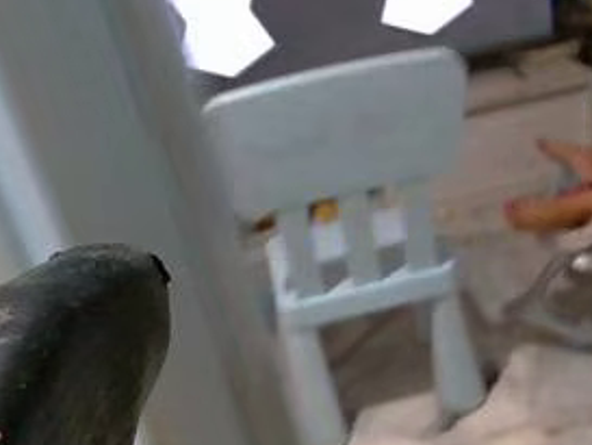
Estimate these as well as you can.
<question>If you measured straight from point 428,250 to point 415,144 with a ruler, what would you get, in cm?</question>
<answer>17.7</answer>
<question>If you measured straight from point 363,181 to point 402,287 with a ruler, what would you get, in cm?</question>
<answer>18.3</answer>
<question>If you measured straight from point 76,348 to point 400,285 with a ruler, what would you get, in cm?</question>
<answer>121.6</answer>
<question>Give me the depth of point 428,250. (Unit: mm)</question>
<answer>1282</answer>
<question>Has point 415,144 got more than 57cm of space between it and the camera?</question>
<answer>yes</answer>
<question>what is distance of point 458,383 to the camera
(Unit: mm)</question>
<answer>1369</answer>
